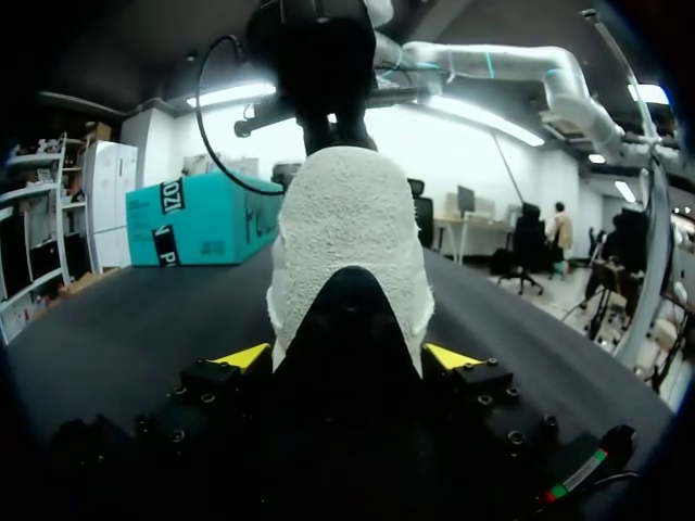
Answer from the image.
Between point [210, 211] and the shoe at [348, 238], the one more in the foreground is the shoe at [348, 238].
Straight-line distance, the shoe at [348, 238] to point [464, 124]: 4.06 meters.
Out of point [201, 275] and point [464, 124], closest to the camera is point [201, 275].
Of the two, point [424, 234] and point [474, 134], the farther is point [474, 134].
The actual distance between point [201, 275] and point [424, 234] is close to 1.92 meters.
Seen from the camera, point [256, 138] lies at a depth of 2.65 meters.
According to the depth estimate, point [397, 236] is 0.08 meters from the camera.
